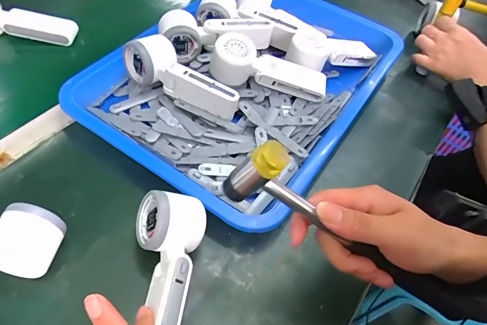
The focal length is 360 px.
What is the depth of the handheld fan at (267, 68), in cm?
49.8
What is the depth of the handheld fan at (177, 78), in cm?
46.7
